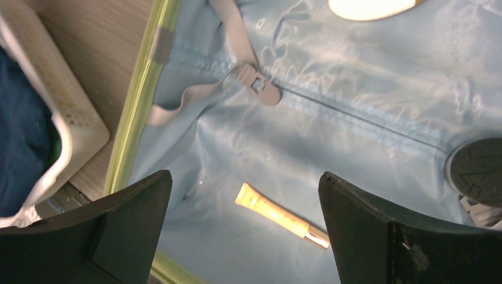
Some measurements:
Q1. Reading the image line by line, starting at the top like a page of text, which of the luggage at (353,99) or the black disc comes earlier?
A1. the luggage

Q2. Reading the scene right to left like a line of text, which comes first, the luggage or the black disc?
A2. the black disc

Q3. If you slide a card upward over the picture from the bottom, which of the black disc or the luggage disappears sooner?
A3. the black disc

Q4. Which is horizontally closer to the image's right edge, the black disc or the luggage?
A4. the black disc

